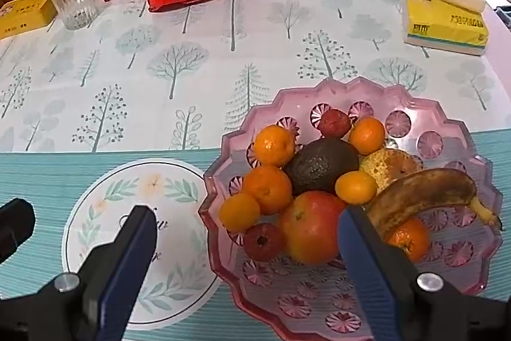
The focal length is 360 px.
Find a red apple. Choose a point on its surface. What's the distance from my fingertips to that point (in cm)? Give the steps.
Where the fingertips would meet: at (249, 216), depth: about 12.9 cm
Red apple: at (313, 224), depth: about 28.6 cm
Forward = object depth - fingertip depth = 28.6 - 12.9 = 15.7 cm
Right of the fingertips: about 5.5 cm
Down from the fingertips: about 5.3 cm
Distance = sqrt(forward^2 + right^2 + down^2) = sqrt(15.7^2 + 5.5^2 + 5.3^2) = 17.5 cm
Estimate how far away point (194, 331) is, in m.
0.287
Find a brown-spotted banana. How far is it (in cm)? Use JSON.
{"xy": [426, 192], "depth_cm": 25.8}
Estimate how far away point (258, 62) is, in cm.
51.6
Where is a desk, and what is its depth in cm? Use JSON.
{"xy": [188, 68], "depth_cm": 52.6}
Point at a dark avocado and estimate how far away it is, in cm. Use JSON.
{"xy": [321, 163], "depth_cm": 32.6}
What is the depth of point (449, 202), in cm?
25.6
